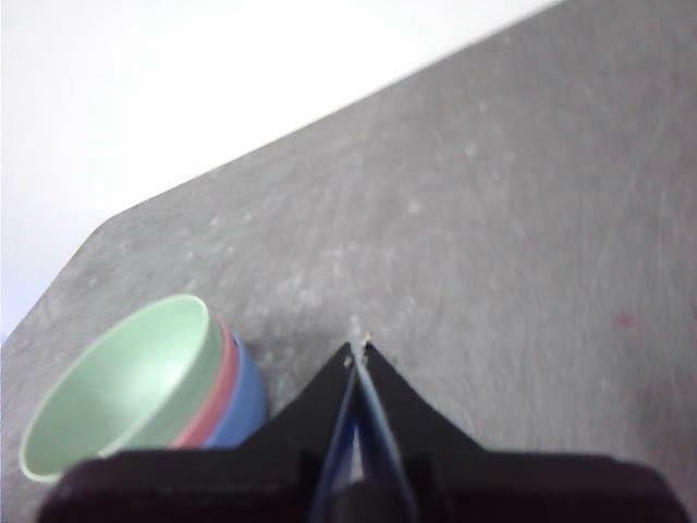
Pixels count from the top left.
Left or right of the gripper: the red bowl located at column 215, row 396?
Left.
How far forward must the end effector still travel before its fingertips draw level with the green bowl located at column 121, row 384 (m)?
0.231 metres.
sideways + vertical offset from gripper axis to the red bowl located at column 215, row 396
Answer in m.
Left by 0.091 metres, down by 0.124 metres.
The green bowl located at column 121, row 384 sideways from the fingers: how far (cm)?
Left by 19.6 centimetres.
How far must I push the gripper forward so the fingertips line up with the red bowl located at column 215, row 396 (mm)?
149 millimetres.
